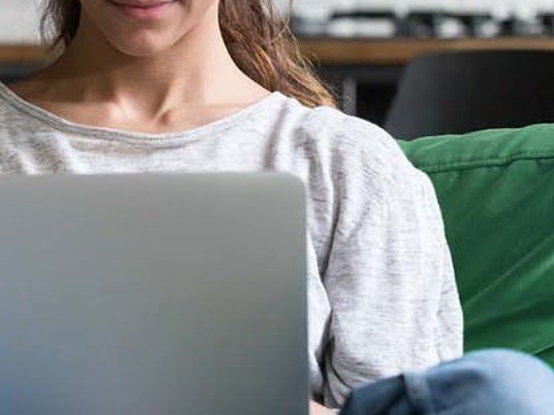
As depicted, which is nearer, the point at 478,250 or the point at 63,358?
the point at 63,358

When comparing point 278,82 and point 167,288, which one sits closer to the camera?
point 167,288

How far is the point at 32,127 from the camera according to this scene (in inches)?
65.1

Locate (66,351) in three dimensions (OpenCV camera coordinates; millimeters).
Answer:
(-147, 101, 1275)

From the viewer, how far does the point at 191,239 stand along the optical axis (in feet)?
4.14

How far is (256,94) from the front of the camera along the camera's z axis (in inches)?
68.6

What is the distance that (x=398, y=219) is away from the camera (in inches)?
61.1

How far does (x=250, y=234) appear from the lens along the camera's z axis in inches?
49.7

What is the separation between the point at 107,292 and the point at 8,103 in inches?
18.1

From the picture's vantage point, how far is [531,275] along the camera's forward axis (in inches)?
62.3

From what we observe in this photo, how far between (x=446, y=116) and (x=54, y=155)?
3.56 feet

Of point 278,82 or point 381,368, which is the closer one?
point 381,368

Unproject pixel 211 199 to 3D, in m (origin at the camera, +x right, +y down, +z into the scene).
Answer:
(-0.04, -0.01, 1.26)

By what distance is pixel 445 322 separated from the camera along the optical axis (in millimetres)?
1540

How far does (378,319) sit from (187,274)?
0.29m

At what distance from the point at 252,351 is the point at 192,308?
52 millimetres

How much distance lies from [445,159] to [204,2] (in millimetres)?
259

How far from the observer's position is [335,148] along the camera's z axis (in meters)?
1.61

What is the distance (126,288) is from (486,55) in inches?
58.5

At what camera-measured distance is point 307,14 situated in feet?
13.8

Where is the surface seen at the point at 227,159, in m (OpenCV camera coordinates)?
(-0.04, -0.04, 1.60)

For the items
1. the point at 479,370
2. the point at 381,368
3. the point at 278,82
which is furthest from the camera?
the point at 278,82

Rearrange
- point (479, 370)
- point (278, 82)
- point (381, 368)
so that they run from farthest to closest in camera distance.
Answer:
1. point (278, 82)
2. point (381, 368)
3. point (479, 370)
